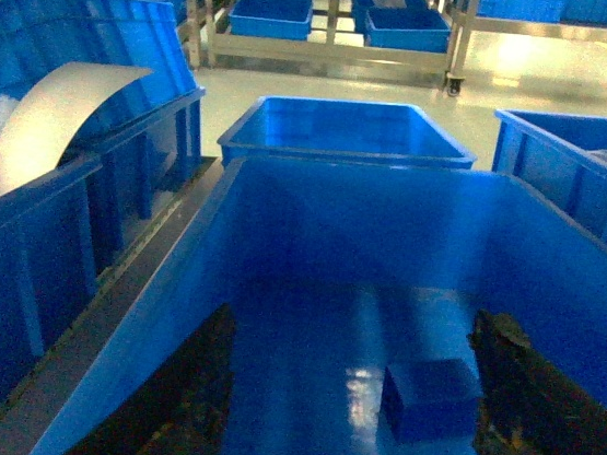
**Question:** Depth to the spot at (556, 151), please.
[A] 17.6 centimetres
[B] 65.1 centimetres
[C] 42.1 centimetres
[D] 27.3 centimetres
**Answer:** B

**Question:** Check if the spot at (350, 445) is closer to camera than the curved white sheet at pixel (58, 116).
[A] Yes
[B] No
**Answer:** A

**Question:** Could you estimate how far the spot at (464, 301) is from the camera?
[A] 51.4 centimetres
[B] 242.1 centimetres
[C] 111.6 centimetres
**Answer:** A

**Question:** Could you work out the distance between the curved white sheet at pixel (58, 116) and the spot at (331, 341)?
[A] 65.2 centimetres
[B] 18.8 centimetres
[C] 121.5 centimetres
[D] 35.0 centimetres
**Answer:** D

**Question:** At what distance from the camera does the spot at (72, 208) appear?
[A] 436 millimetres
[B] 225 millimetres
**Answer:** A

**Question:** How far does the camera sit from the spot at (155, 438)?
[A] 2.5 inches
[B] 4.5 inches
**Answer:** A

